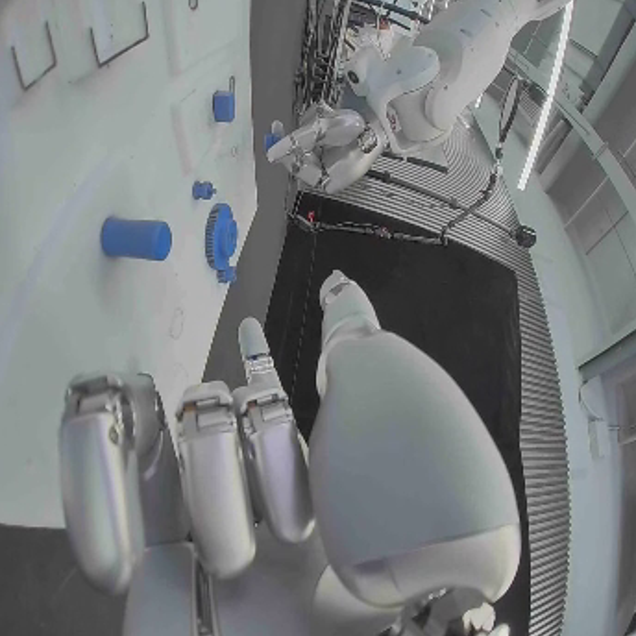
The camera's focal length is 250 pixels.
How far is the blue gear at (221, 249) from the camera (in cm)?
24.4
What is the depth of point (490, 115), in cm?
269.4
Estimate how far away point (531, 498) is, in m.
0.98
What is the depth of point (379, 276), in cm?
106.9
